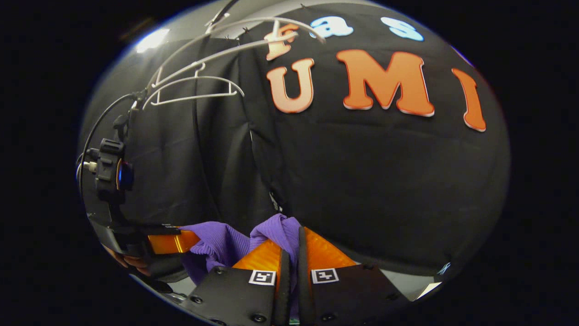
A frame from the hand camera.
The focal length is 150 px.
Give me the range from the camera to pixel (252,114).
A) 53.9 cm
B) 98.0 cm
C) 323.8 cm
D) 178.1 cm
B
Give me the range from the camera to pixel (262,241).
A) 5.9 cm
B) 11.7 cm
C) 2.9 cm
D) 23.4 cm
B
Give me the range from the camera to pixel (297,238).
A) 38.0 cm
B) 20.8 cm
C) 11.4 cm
C
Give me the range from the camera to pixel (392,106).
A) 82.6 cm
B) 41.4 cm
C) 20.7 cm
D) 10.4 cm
B
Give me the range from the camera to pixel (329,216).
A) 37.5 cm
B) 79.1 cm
B
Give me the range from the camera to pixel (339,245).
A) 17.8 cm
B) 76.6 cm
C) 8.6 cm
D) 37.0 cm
B
